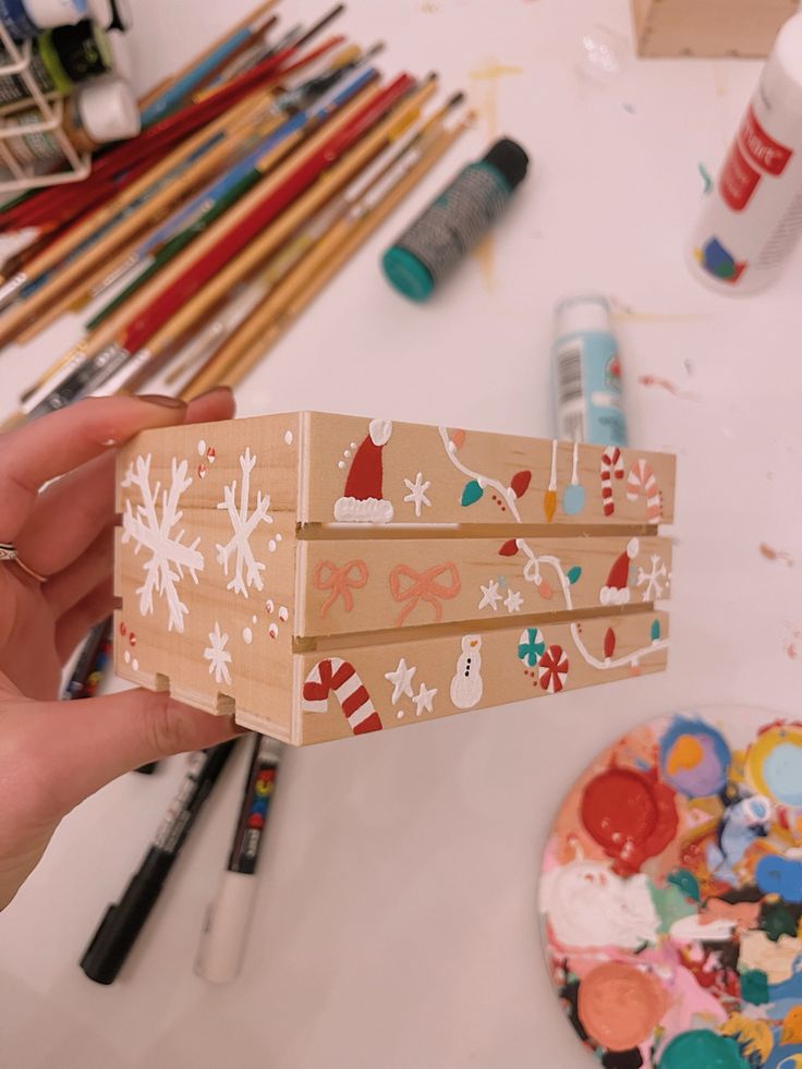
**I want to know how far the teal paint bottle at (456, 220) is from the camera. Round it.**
44cm

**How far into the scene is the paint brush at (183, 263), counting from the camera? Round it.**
44cm

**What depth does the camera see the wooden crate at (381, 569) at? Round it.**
27cm

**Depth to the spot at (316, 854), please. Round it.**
40cm

